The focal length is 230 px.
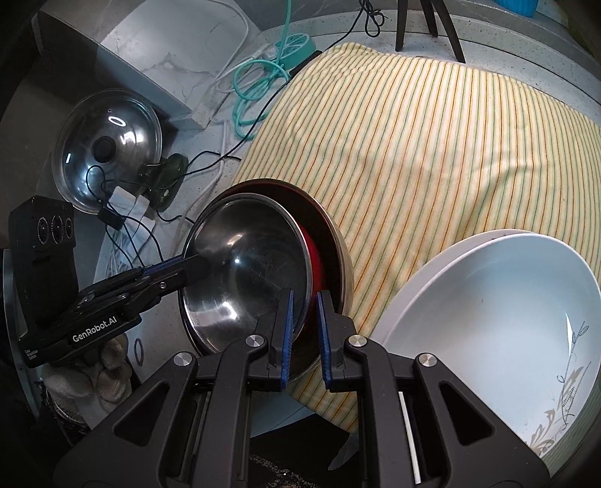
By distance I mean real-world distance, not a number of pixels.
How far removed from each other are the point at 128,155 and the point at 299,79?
422mm

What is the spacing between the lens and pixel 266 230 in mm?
166

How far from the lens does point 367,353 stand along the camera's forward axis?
7.0cm

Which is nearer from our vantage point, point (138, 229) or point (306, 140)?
point (306, 140)

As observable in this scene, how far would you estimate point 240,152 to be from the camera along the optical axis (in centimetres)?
33.0

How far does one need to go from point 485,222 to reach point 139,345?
566mm

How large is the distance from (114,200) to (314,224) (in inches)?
17.44

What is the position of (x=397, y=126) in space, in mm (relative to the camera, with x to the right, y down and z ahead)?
(96, -113, 195)

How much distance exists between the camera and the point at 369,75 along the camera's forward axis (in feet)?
0.748

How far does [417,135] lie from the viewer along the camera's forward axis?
0.184 metres

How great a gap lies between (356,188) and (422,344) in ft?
0.462

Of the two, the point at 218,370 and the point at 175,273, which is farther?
the point at 175,273

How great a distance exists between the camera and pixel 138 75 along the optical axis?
271mm

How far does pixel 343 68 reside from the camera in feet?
0.826

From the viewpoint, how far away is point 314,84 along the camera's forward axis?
0.261 metres

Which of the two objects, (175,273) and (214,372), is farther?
(175,273)

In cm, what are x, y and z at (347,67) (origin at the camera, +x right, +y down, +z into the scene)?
(6.5, -23.8, 24.9)
